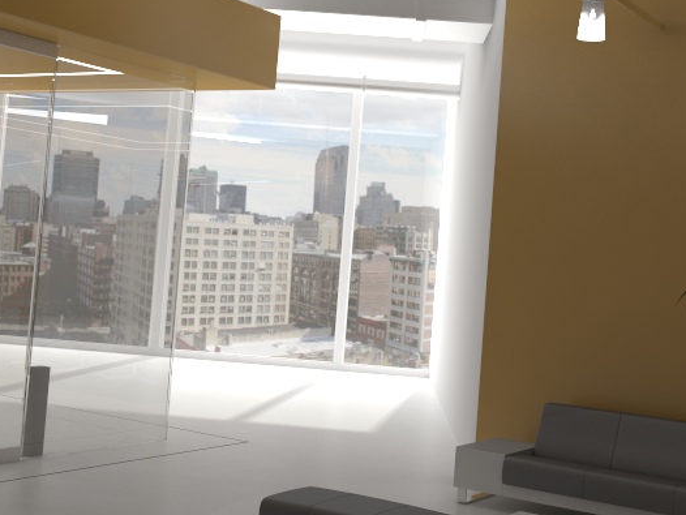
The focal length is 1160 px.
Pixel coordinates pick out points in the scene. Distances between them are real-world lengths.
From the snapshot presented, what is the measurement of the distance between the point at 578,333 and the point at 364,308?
8693mm

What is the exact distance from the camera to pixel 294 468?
9.66m

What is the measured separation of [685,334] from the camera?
8979 millimetres

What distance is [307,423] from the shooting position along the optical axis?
12.3m

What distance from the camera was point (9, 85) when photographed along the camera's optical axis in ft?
28.5

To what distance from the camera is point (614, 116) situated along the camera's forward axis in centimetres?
933

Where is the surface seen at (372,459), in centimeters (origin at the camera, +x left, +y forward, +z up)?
(-26, 1039, -179)

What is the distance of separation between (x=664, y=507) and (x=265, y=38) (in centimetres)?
539

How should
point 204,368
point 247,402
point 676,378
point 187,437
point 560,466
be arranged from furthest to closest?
point 204,368 > point 247,402 > point 187,437 > point 676,378 > point 560,466

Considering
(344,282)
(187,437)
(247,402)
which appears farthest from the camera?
(344,282)

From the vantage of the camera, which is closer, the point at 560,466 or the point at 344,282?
the point at 560,466

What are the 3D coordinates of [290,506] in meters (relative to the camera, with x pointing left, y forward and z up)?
(0.29, 6.44, -1.37)

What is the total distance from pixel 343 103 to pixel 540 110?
856cm

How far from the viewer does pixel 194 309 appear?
18054 mm

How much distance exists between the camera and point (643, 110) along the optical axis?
30.2 feet

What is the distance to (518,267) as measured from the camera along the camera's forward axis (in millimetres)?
9718

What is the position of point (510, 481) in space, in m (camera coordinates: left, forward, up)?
(-1.22, 8.53, -1.63)

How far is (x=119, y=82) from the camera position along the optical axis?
31.8 feet

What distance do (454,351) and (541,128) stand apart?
400cm

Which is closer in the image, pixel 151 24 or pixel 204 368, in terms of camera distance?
pixel 151 24

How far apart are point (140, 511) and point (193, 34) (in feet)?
13.4

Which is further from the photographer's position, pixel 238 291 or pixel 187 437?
pixel 238 291

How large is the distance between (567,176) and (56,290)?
4.25 meters
